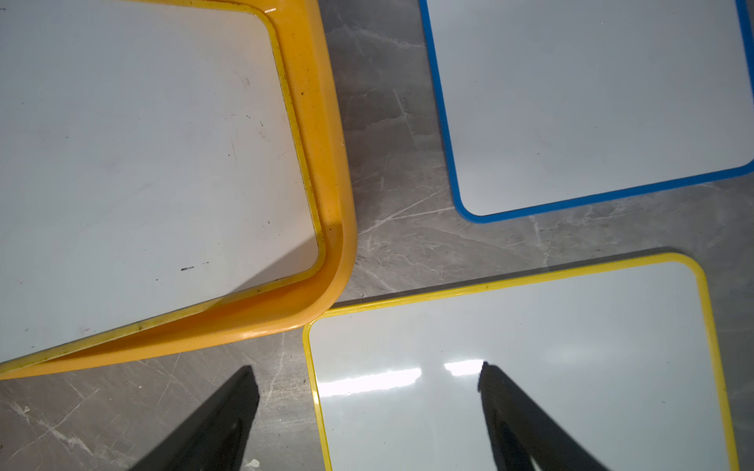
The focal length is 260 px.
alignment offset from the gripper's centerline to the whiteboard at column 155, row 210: 12 cm to the left, then 3 cm up
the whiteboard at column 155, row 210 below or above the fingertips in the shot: above
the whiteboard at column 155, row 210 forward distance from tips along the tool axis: 8 cm
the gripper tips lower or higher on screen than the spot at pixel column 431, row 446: higher
